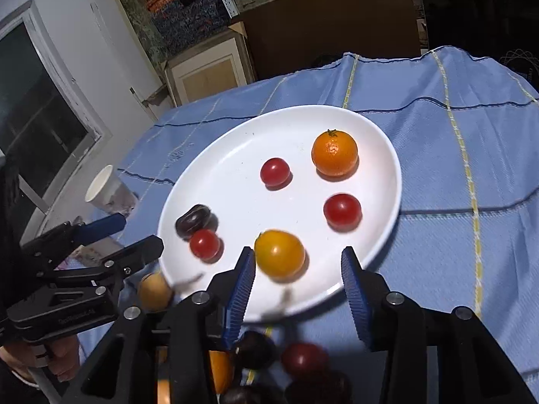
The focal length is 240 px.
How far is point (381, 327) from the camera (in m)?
0.067
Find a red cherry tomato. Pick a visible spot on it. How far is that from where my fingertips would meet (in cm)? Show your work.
Where the fingertips would meet: pixel (301, 258), depth ≈ 12.9 cm
Red cherry tomato: pixel (341, 209), depth ≈ 18.3 cm
Ahead = object depth − fingertip depth = 18.3 − 12.9 = 5.4 cm
Right of the fingertips ≈ 3.2 cm
Down from the fingertips ≈ -2.4 cm
Straight-line distance = √(ahead² + right² + down²) = √(5.4² + 3.2² + (-2.4)²) = 6.7 cm
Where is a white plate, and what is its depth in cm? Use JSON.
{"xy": [223, 179], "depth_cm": 29.5}
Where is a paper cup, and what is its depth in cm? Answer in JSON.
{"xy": [106, 193], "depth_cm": 27.5}
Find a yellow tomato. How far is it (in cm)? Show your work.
Pixel: (279, 251)
Edge pixels: (279, 230), (279, 279)
Size in the image = 279 − 230 = 49 px
Actual size ≈ 3.6 cm
Depth = focal length × actual size / size in the image = 240 × 3.6 / 49 = 17.6 cm
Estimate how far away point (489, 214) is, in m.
0.162
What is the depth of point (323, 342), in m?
0.150
